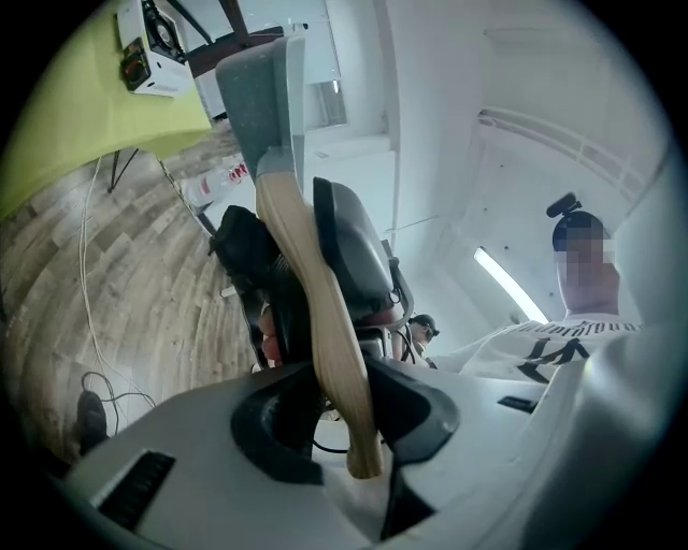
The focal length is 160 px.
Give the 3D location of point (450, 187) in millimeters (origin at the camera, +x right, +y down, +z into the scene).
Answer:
(1573, -1283, 1946)

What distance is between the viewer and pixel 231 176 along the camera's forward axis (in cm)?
134.0

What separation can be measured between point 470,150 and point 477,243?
1.388 metres

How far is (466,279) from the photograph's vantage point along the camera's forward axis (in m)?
2.567

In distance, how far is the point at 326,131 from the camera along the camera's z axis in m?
2.535

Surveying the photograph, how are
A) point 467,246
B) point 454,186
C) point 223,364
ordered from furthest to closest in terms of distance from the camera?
1. point 467,246
2. point 454,186
3. point 223,364

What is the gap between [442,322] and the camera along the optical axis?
270.2cm

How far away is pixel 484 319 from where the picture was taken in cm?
233.5

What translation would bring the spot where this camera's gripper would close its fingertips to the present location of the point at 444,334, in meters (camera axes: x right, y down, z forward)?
(1.833, 1.035, 2.466)

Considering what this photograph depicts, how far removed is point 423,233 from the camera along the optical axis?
2.488 metres

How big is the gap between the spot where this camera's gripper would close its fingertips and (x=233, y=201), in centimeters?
193.5

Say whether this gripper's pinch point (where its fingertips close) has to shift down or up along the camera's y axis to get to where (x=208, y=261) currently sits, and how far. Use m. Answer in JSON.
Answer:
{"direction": "up", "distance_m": 0.188}

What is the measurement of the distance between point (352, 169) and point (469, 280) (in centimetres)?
268.6

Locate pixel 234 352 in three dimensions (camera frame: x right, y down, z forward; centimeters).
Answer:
(-104.1, 75.1, 130.2)

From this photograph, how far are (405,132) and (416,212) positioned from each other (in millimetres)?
1091

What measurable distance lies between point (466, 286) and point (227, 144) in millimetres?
5524

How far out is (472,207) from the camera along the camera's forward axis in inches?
77.55

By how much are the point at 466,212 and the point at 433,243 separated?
2.631 ft

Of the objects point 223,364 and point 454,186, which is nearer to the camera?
point 223,364

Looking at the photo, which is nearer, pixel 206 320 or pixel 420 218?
pixel 206 320

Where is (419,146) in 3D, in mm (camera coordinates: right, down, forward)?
(860, -1447, 1441)

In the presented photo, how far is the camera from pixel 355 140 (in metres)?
2.540

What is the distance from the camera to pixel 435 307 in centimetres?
290.2

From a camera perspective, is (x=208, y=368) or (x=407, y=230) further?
(x=407, y=230)

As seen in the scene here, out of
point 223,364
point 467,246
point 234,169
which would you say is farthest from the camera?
point 467,246

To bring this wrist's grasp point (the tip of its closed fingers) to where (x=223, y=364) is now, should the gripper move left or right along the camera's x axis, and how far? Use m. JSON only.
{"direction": "left", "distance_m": 1.021}

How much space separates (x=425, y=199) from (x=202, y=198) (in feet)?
8.852
